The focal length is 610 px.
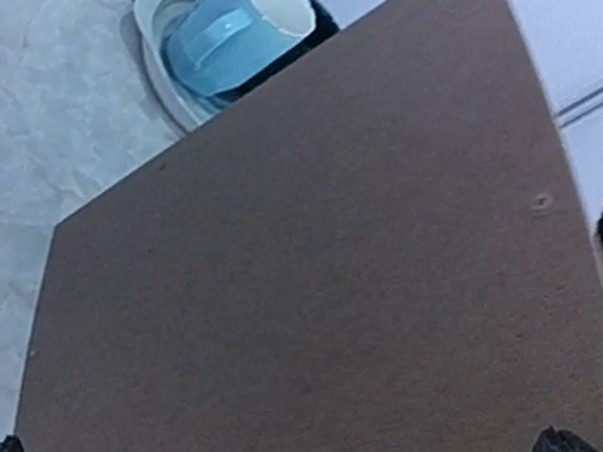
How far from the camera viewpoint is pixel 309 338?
18.0cm

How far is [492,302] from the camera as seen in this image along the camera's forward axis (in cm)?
14.3

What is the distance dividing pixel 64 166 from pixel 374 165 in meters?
0.270

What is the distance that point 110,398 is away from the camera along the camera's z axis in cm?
23.9

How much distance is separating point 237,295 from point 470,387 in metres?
0.100

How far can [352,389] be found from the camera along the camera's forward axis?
0.161 metres

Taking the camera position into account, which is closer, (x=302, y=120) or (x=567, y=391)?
(x=567, y=391)

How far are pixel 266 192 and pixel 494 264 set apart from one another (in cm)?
10.4

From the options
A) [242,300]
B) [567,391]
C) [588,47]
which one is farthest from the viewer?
[588,47]

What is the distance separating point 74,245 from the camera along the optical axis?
13.18 inches

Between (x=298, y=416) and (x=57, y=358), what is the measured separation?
175 mm

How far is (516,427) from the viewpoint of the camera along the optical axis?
0.124m

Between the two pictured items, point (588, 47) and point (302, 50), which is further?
point (588, 47)

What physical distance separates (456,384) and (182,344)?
11.6 cm

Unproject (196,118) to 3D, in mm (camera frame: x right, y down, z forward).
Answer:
(-84, -85, 471)

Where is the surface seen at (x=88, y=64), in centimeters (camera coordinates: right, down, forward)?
(-16.6, -12.5, 44.0)

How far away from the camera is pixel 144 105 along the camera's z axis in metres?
0.470

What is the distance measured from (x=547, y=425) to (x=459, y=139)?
87 millimetres

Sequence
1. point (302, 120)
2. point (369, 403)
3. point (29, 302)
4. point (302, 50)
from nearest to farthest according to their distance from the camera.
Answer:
point (369, 403) → point (302, 120) → point (29, 302) → point (302, 50)

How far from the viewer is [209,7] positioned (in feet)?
1.435

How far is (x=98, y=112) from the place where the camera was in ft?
1.414

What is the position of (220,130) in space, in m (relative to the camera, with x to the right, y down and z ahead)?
(-0.037, -0.043, 0.273)

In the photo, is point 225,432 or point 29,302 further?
point 29,302
